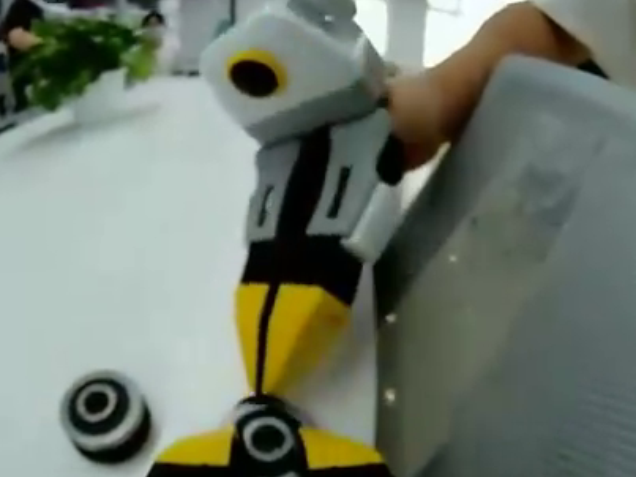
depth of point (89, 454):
9.7 cm.
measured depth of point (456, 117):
21.4 cm.
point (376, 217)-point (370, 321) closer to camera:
Point (376, 217).
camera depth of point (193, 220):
28.5 cm.
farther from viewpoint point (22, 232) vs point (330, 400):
Point (22, 232).
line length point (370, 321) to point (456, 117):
15.2 cm.
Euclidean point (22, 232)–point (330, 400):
33.7 cm.
